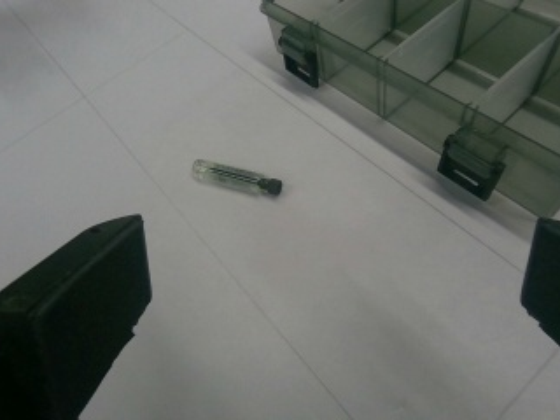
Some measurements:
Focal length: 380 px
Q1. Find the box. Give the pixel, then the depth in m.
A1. column 489, row 97, 0.15 metres

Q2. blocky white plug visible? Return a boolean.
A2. False

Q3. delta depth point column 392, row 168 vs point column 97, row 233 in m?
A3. Roughly 0.11 metres.

